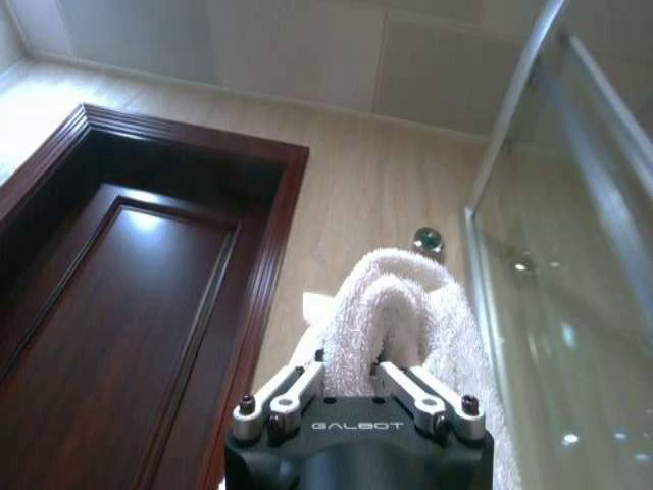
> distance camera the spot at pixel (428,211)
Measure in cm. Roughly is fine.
About 104 cm from the camera.
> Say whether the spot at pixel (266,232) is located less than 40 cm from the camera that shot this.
no
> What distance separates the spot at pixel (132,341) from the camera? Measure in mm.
It's 869 mm away.
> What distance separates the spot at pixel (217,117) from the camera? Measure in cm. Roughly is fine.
Roughly 123 cm from the viewpoint.
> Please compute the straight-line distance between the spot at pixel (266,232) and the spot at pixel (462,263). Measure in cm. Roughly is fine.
Around 56 cm, point to point.
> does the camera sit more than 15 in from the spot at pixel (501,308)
yes
